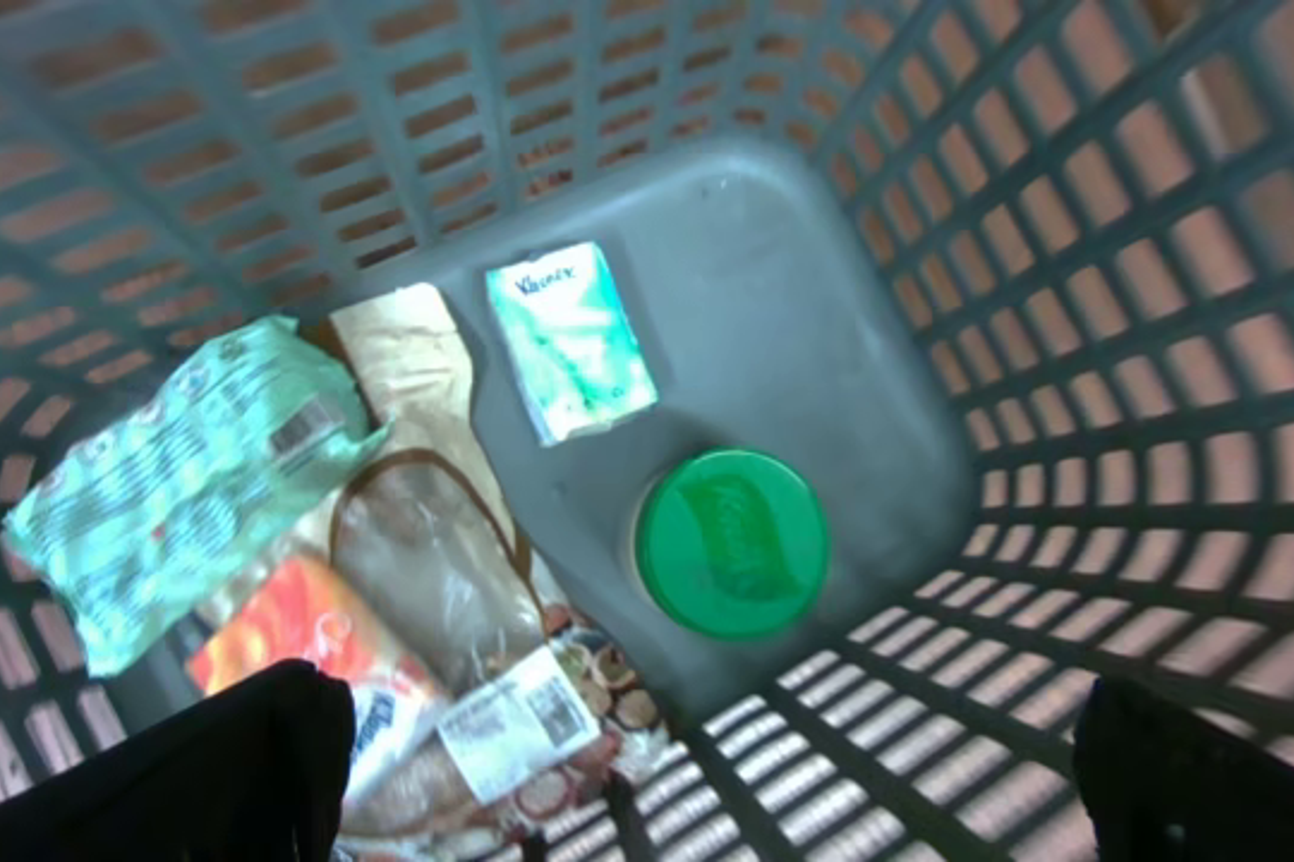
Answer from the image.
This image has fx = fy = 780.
Q: Range to the printed barcode at (315,420) (inches)? Format: JSON
A: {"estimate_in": 10.9}
Q: From end to end, how long is the mint-green packet at (576,357) (inches)? Format: JSON
A: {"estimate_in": 3.0}
Q: From where this photo was taken, how far away is the mint-green packet at (576,357) (inches)? Format: JSON
A: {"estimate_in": 12.6}
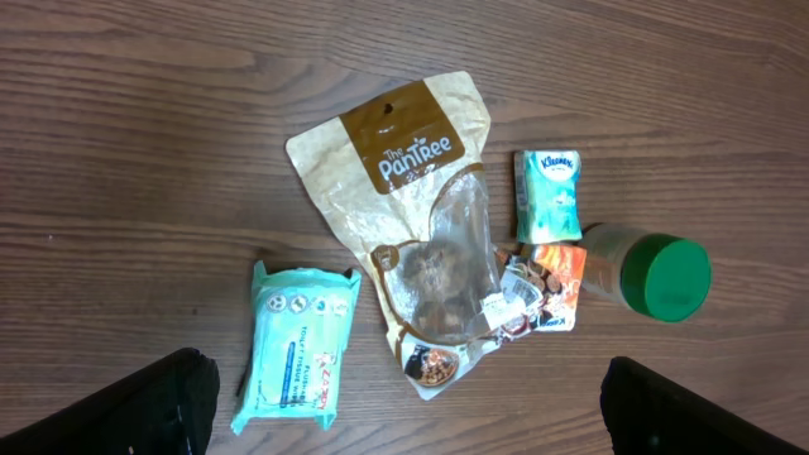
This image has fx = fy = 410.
Q: Range to the jar (inches)? Format: JSON
A: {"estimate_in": 11.8}
Q: From where this photo was taken, how far away is the tan PanTree snack bag (inches)? Format: JSON
A: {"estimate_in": 11.2}
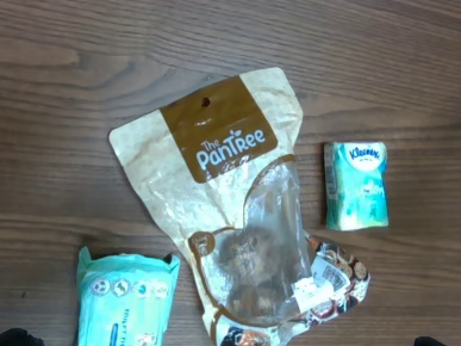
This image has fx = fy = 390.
Q: Range to the tan PanTree snack bag (inches)? Format: JSON
A: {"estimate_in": 11.2}
Q: From where this photo was taken, how far away is the teal wipes pack at (126,282) (inches)? Format: JSON
A: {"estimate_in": 11.6}
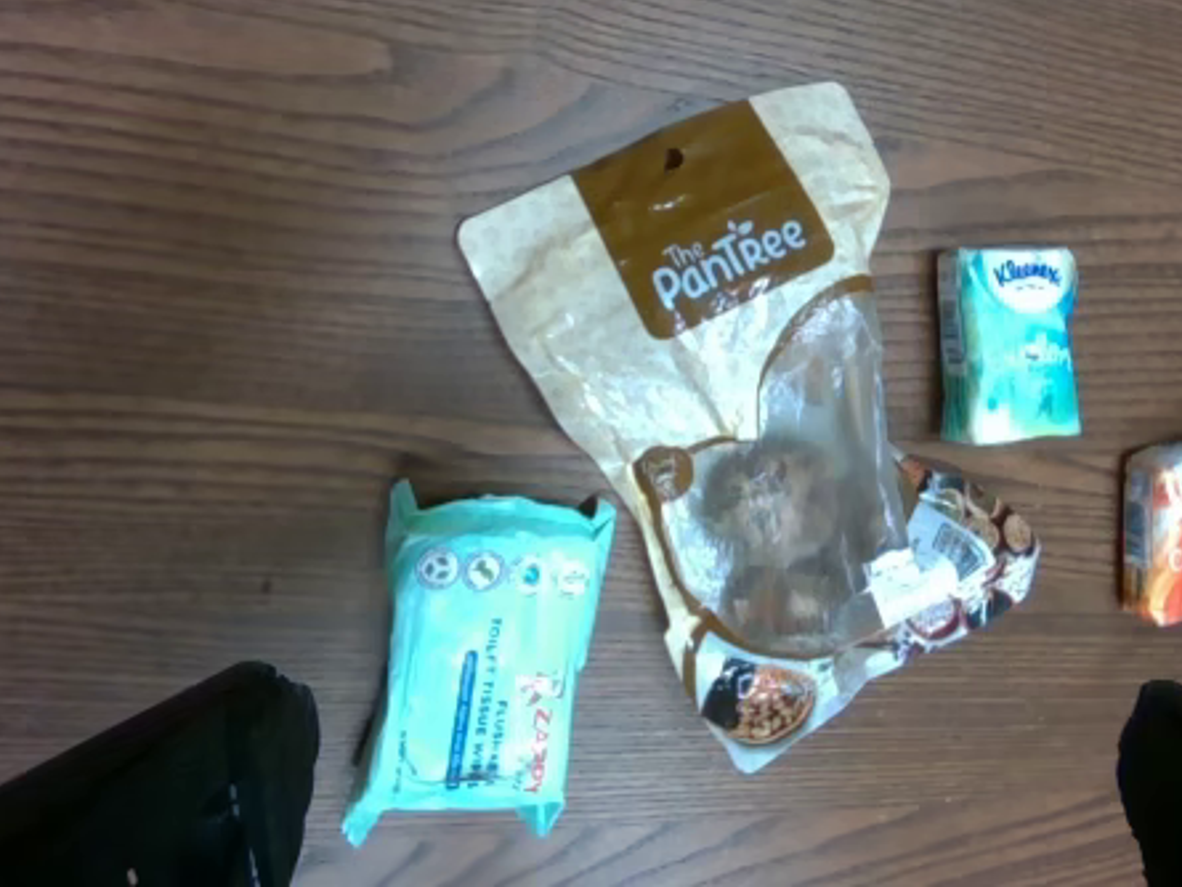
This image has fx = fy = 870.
Q: Range to the teal wipes pack at (1005,288) (inches)? Format: JSON
A: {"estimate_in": 12.7}
Q: From where this photo was taken, how far away is the tan PanTree snack bag (inches)? Format: JSON
A: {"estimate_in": 11.2}
